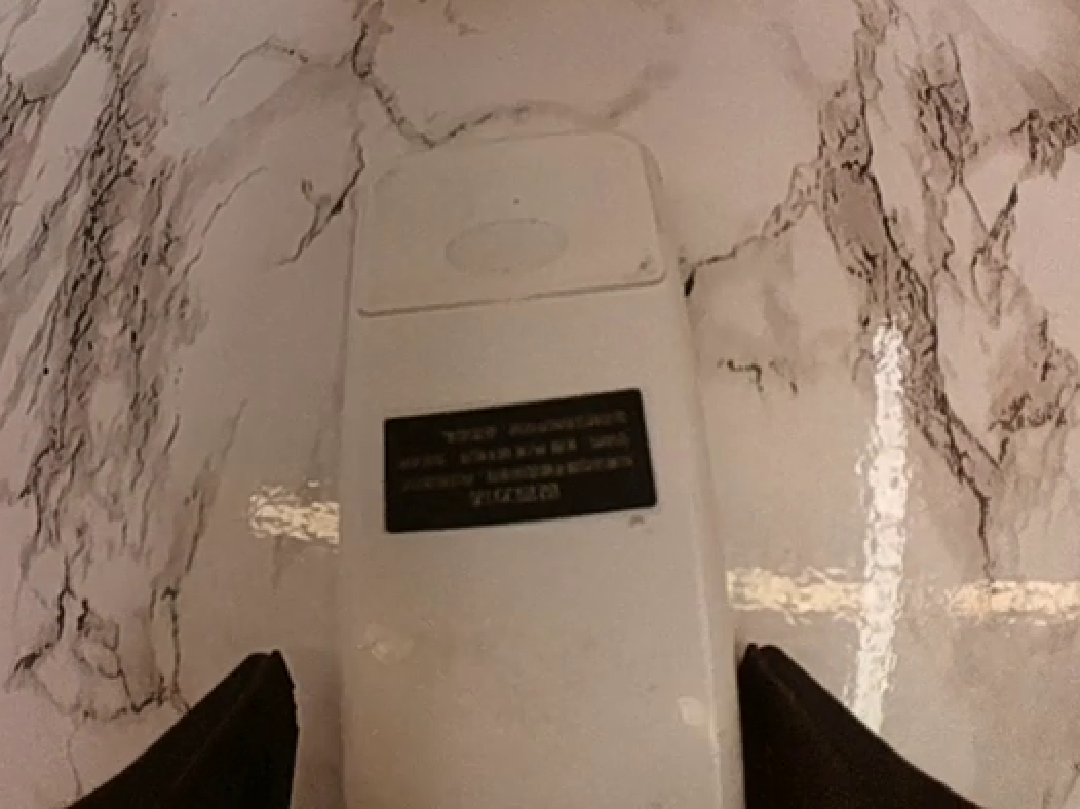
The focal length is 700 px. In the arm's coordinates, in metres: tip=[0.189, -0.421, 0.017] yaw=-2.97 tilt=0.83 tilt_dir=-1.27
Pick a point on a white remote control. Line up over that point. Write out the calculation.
White remote control: at (538, 619)
Spot straight below the gripper: (514, 692)
Gap right in the image ≈ 0.006 m
Gap up in the image ≈ 0.011 m
Image right, in the arm's axes = (cos(yaw), sin(yaw)) = (cos(-2.97), sin(-2.97)) = (-0.985, -0.171)
Image up, in the arm's axes = (-sin(yaw), cos(yaw)) = (0.171, -0.985)
Move = gap right × image right + gap up × image up = 0.006 × (-0.985, -0.171) + 0.011 × (0.171, -0.985) = (-0.004, -0.012) m
New position = tip + move = (0.189, -0.421) + (-0.004, -0.012) = (0.185, -0.433) m
Length of the move = √((-0.004)² + (-0.012)²) = 0.013 m
Already lined up (within 0.02 m)? 0.013 < 0.02, so yes
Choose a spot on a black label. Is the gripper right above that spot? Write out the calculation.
Black label: at (561, 458)
Spot straight below the gripper: (514, 692)
Gap right in the image ≈ 0.010 m
Gap up in the image ≈ 0.033 m
Image right, in the arm's axes = (cos(yaw), sin(yaw)) = (cos(-2.97), sin(-2.97)) = (-0.985, -0.171)
Image up, in the arm's axes = (-sin(yaw), cos(yaw)) = (0.171, -0.985)
Move = gap right × image right + gap up × image up = 0.010 × (-0.985, -0.171) + 0.033 × (0.171, -0.985) = (-0.004, -0.034) m
New position = tip + move = (0.189, -0.421) + (-0.004, -0.034) = (0.185, -0.455) m
Length of the move = √((-0.004)² + (-0.034)²) = 0.034 m
Lined up (within 0.02 m)? 0.034 ≥ 0.02, so no
